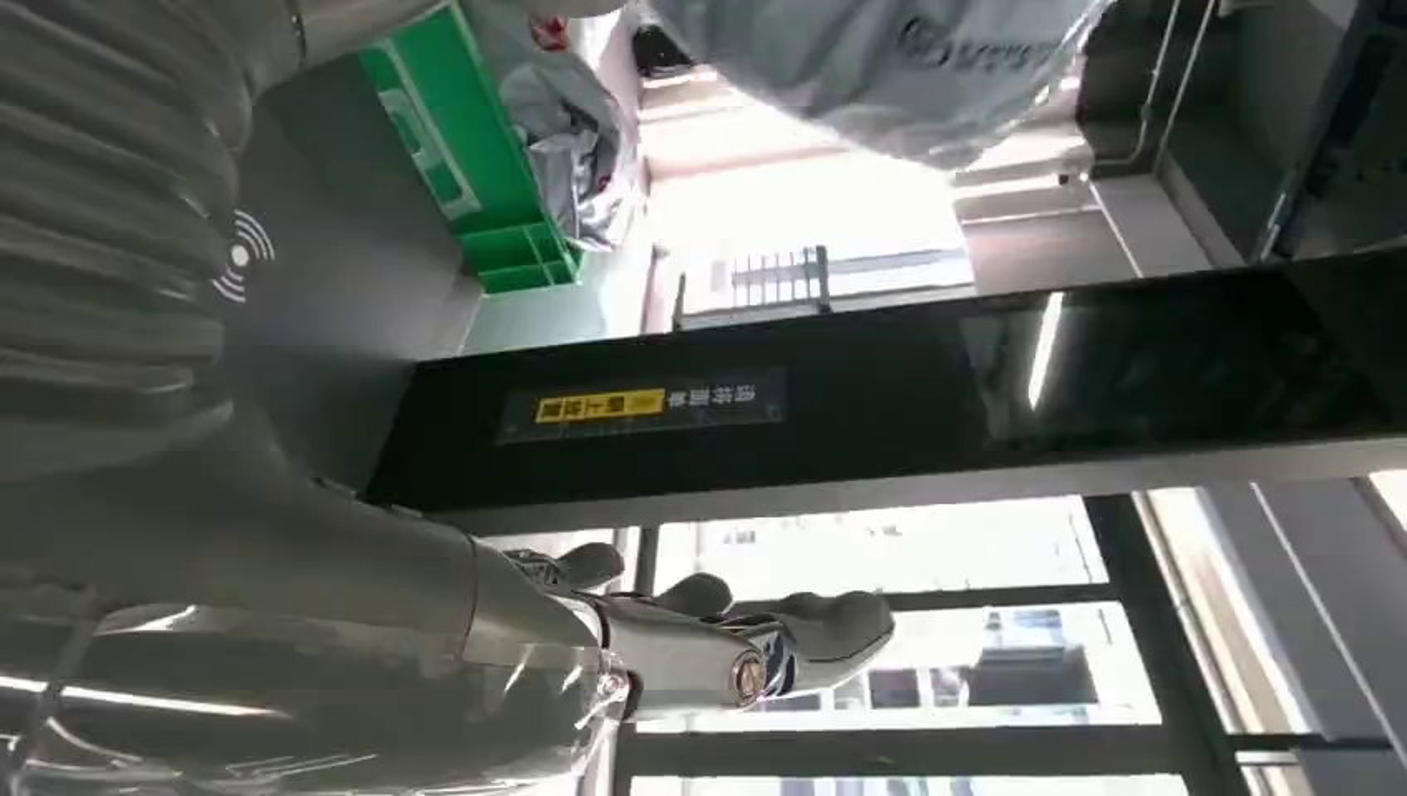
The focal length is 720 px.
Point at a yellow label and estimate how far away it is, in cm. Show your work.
Pixel: (642, 402)
Endpoints: (537, 412), (664, 401)
Size in the image = √((664 − 537)² + (412 − 401)²) = 127 px
Real size ≈ 9.4 cm
Distance = focal length × real size ÷ size in the image = 720 × 9.4 ÷ 127 = 53.3 cm
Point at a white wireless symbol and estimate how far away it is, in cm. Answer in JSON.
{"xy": [251, 249], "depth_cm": 42.6}
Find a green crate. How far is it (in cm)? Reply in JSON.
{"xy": [432, 82], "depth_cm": 59.7}
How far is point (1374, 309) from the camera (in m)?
0.437
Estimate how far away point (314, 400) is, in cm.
47.2
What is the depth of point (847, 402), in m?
0.470
